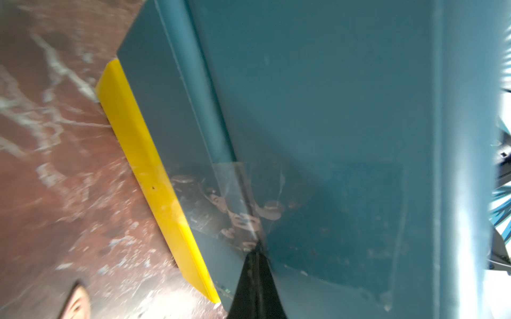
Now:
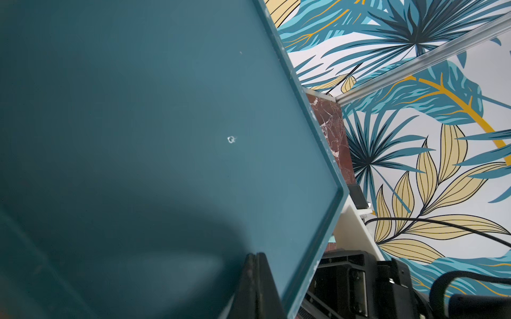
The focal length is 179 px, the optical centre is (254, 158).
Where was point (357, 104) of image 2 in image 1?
hidden
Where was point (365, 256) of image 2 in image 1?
moved
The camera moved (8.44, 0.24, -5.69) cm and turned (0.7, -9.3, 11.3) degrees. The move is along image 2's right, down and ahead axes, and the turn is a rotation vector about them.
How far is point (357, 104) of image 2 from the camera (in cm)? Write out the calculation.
Match in image 1: hidden, so can't triangulate
Depth by eye ≈ 73.9 cm
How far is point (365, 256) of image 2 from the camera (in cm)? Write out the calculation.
Match in image 1: it moved, so can't triangulate
Depth by eye ≈ 15.5 cm
